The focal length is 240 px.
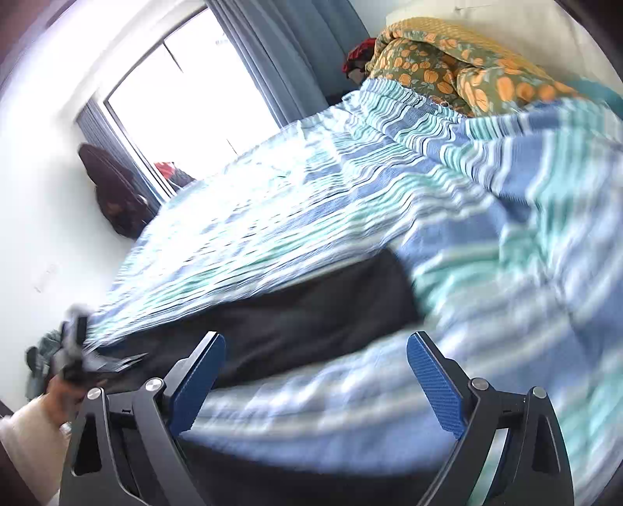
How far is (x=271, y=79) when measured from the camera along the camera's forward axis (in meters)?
1.589

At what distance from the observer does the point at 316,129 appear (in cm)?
101.1

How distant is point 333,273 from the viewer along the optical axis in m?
0.323

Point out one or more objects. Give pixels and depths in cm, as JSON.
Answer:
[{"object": "striped bedspread", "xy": [350, 187], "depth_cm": 48.0}, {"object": "pants", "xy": [311, 311], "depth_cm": 29.2}]

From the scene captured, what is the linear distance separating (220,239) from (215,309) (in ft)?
0.876

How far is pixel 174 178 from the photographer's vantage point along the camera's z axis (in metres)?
2.729

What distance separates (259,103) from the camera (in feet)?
6.676

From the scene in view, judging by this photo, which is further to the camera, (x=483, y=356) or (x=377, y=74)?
(x=377, y=74)

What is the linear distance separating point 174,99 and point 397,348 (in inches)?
127.82

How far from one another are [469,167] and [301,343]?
1.136ft

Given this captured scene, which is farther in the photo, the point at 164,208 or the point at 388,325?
the point at 164,208

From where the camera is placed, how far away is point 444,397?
68mm

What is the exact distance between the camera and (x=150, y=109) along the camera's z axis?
1.967 metres

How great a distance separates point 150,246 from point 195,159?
7.223 ft

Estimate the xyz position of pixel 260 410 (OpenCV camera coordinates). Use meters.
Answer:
(-0.057, 0.151, 0.215)

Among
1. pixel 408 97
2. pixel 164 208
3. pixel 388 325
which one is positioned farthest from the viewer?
pixel 164 208

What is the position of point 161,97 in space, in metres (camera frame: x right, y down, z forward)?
(-1.872, -2.060, 1.896)

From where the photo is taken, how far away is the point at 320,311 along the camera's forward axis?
11.23 inches
